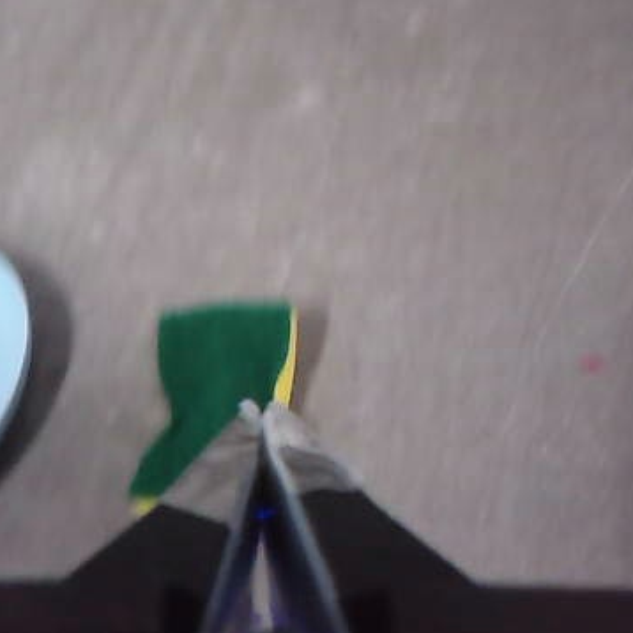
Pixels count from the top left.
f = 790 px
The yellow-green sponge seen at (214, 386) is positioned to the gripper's left.
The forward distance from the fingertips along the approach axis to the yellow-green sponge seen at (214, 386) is 200 millimetres.
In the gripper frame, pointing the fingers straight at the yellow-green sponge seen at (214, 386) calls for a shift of 21 millimetres to the left and 103 millimetres down.
